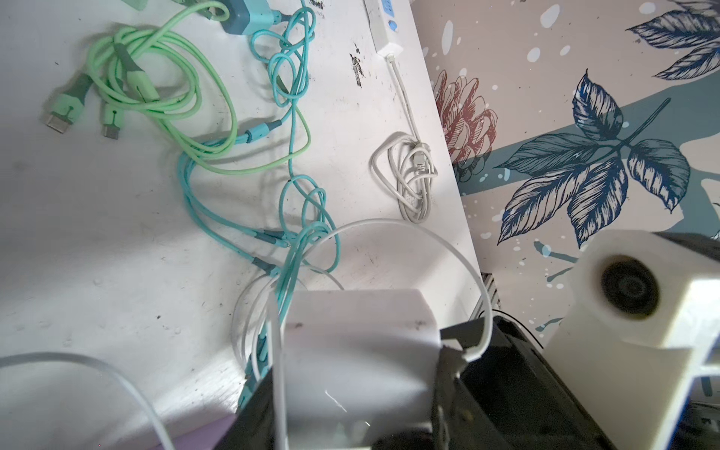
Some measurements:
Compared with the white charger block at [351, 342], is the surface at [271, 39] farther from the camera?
Yes

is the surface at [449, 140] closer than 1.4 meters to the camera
Yes

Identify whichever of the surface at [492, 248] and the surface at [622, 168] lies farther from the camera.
The surface at [492, 248] sits farther back.

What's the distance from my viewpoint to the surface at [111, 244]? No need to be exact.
The camera is 0.16 meters from the surface at [111, 244].

